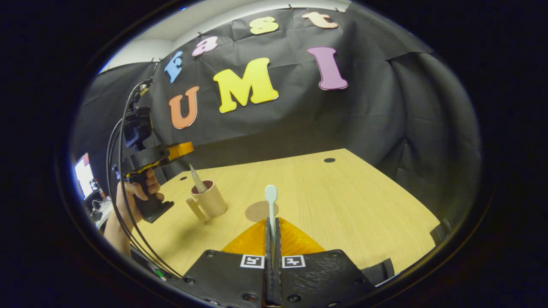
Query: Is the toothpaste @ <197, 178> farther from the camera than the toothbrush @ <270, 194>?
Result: Yes
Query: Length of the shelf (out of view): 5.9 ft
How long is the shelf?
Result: 5.9 ft
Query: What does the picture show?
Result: A fisheye view of a gripper holding a slim, pale object over a light wooden table with a mug on it, in front of a black backdrop decorated with colourful letters.
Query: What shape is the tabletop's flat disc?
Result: Round
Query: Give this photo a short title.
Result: Gripper at a Wooden Table
